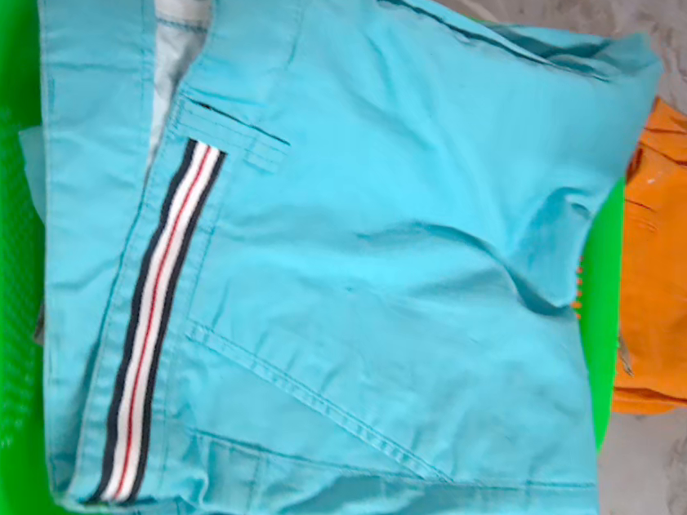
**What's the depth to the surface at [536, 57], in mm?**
~284 mm

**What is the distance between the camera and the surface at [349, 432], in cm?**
~27.9 cm

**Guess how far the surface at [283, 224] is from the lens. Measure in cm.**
~25.9 cm

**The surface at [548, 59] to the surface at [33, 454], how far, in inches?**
~11.8 in

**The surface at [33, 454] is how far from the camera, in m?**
~0.217 m

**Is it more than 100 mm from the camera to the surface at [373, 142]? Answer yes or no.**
yes

